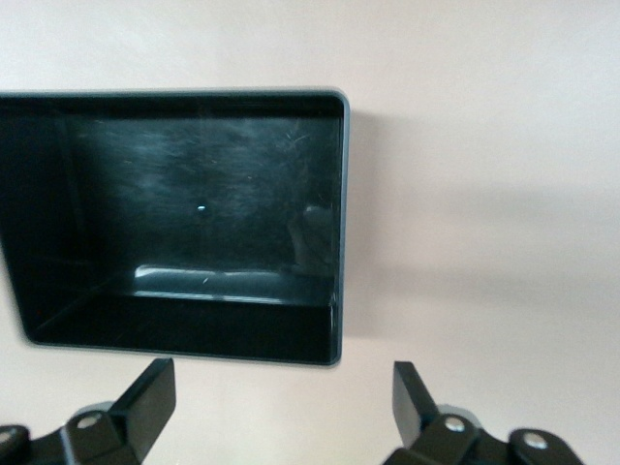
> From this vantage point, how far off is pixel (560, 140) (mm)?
355
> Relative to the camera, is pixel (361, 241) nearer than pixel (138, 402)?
no
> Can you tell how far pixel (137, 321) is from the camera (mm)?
395
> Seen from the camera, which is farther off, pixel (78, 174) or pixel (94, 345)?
pixel (78, 174)
